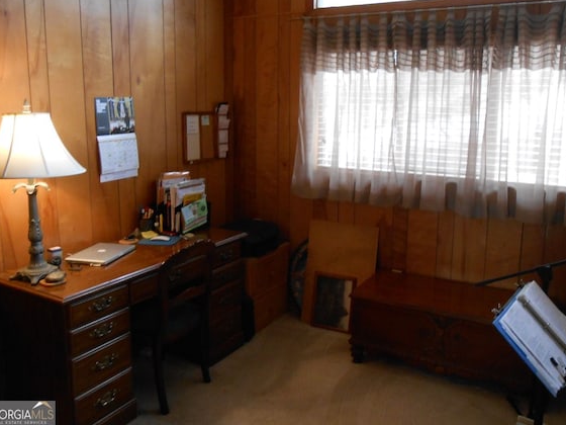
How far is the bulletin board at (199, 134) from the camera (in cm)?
346.5
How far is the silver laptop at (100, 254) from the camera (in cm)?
255.1
